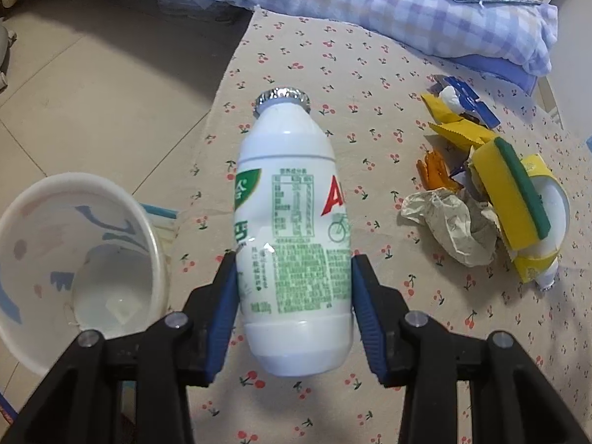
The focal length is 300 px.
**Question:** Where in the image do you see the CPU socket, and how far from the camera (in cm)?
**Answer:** The camera can't see the CPU socket from here.

**Question:** Find the white bin. Give the pixel, then the depth in cm.
**Answer:** x=76, y=261, 31.9 cm

**Question:** Where in the image can you see a yellow-green sponge?
**Answer:** x=517, y=187

**Question:** Quick one: depth of the white plastic drink bottle at x=290, y=222? Tell me briefly.
**Answer:** Maybe 10.6 cm.

**Question:** Where in the image can you see the cherry-print tablecloth?
**Answer:** x=357, y=84

